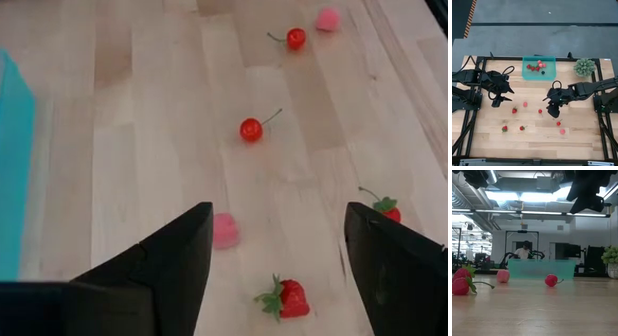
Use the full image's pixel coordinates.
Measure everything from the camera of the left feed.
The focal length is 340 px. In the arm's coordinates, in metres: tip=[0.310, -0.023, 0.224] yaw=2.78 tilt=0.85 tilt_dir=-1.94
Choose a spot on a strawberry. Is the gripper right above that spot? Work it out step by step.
Strawberry: at (290, 297)
Spot straight below the gripper: (261, 302)
Gap right in the picture ≈ 0.024 m
Gap up in the picture ≈ 0.002 m
Picture right, in the arm's axes = (cos(yaw), sin(yaw)) = (cos(2.78), sin(2.78)) = (-0.935, 0.354)
Picture up, in the arm's axes = (-sin(yaw), cos(yaw)) = (-0.354, -0.935)
Move = gap right × picture right + gap up × picture up = 0.024 × (-0.935, 0.354) + 0.002 × (-0.354, -0.935) = (-0.023, 0.007) m
Goal = tip + move = (0.310, -0.023) + (-0.023, 0.007) = (0.287, -0.016) m
Distance to move = √((-0.023)² + 0.007²) = 0.024 m
Lined up (within 0.02 m)? 0.024 ≥ 0.02, so no
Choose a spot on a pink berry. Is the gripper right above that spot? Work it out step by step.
Pink berry: at (224, 228)
Spot straight below the gripper: (261, 302)
Gap right in the picture ≈ -0.034 m
Gap up in the picture ≈ 0.062 m
Picture right, in the arm's axes = (cos(yaw), sin(yaw)) = (cos(2.78), sin(2.78)) = (-0.935, 0.354)
Picture up, in the arm's axes = (-sin(yaw), cos(yaw)) = (-0.354, -0.935)
Move = gap right × picture right + gap up × picture up = -0.034 × (-0.935, 0.354) + 0.062 × (-0.354, -0.935) = (0.010, -0.070) m
Goal = tip + move = (0.310, -0.023) + (0.010, -0.070) = (0.320, -0.093) m
Distance to move = √(0.010² + (-0.070)²) = 0.071 m
Lined up (within 0.02 m)? 0.071 ≥ 0.02, so no
